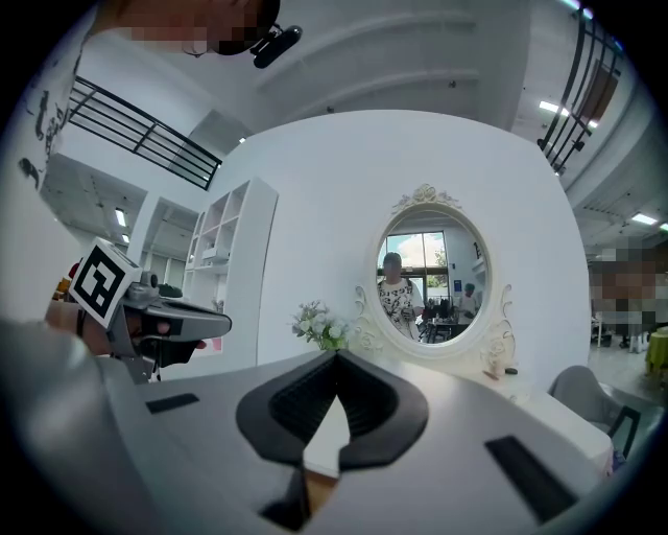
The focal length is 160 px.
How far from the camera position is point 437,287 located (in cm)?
56.7

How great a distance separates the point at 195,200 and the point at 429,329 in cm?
349.0

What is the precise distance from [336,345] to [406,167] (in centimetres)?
90.6

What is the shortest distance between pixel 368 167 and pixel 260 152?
63.61 inches

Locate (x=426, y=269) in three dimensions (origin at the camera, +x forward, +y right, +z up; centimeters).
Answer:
(60.1, 37.0, 0.5)

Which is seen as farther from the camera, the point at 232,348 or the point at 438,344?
the point at 232,348

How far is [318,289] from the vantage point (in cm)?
76.8

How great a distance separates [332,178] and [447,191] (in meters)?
0.646

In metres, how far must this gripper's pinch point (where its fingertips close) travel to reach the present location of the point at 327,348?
0.575

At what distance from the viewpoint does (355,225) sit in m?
0.751

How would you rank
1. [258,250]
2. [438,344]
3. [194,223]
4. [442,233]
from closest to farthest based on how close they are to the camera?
[438,344], [442,233], [258,250], [194,223]

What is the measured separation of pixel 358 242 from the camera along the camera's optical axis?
72.3cm

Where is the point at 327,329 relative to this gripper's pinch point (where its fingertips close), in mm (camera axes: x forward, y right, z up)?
(474, -28, -173)

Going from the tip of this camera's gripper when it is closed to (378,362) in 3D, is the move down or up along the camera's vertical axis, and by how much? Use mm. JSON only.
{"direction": "down", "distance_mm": 307}

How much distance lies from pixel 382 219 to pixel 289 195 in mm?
726

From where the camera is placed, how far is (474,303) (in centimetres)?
48.9

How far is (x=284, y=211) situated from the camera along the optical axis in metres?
1.033

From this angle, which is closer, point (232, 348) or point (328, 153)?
point (232, 348)

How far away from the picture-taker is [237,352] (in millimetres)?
792

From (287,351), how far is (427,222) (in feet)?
3.119

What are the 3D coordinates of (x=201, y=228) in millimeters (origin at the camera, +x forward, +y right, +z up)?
(1168, -1232, 385)

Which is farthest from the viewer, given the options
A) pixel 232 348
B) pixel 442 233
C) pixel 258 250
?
pixel 258 250

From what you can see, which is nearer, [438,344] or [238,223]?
[438,344]

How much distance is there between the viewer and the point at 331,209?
0.839 m

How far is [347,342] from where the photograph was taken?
2.039 ft

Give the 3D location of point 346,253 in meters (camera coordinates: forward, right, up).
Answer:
(0.741, 0.045, 0.080)

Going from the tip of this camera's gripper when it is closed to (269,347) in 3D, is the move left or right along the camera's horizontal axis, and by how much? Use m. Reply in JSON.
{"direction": "left", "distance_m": 0.390}
